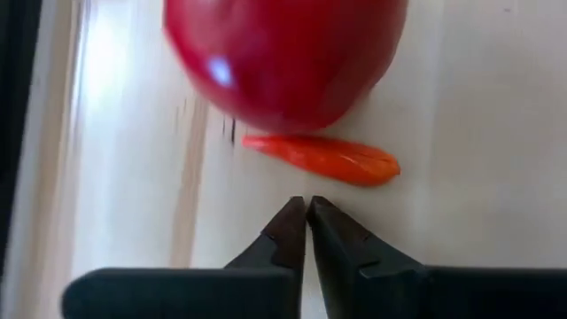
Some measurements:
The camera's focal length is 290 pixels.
How long do you think the carrot is (m)? Digits only. 0.055
How wide is the carrot, for grasping purposes (m)? Digits only. 0.013
Farther one, the carrot or the red tomato at (284, 58)? carrot
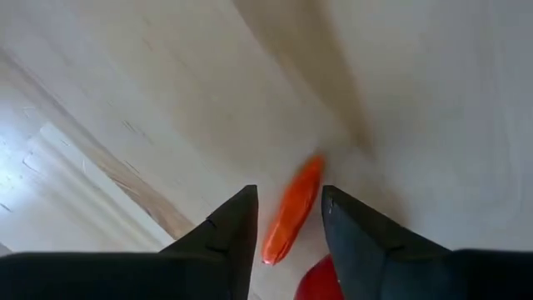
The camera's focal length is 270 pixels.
How long do you think the small orange pepper is (m)? Digits only. 0.053
How wide is the small orange pepper, for grasping purposes (m)? Digits only. 0.012
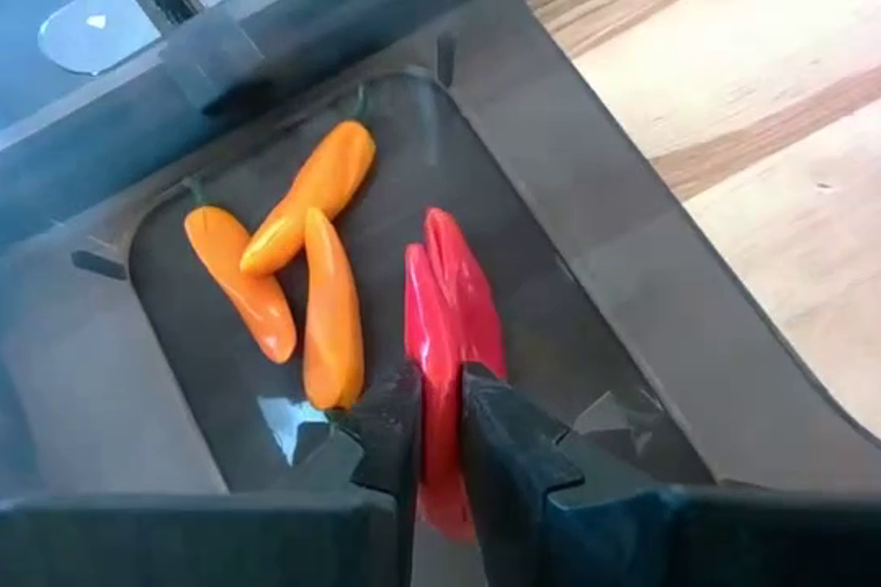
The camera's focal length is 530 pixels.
How long do you think the yellow pepper at (330, 177) is (m)? Digits only. 0.055
How wide is the yellow pepper at (330, 177), for grasping purposes (m)? Digits only. 0.015
